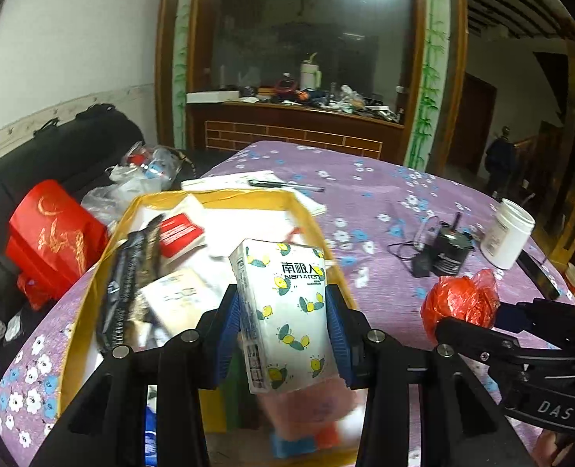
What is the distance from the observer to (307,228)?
0.286 meters

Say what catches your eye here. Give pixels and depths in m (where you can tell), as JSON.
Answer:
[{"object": "black sofa", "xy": [61, 148]}, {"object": "yellow box", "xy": [104, 262], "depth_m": 0.185}, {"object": "white tissue pack", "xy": [285, 316], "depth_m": 0.099}, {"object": "red gift bag", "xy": [53, 238]}]

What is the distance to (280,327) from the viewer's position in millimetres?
96

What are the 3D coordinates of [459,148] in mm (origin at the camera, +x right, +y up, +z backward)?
(3360, 1620, -3558)

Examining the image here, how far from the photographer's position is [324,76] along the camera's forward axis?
111.1 cm

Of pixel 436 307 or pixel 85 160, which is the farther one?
pixel 85 160

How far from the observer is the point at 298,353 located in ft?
0.316

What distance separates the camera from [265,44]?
1.060 m

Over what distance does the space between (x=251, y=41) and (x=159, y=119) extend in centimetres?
75.4

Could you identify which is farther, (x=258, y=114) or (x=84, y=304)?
(x=258, y=114)

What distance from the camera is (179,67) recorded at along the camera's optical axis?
1146mm

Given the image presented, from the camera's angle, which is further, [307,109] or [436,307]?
[307,109]

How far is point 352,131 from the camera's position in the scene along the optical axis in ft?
3.575

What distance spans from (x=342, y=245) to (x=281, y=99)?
42.48 inches

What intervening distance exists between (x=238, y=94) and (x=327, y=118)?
0.565m

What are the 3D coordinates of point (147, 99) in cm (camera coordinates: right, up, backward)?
(-99.7, 95.5, -130.3)

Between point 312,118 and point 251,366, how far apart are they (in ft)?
3.859

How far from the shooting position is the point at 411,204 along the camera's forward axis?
18.04 inches
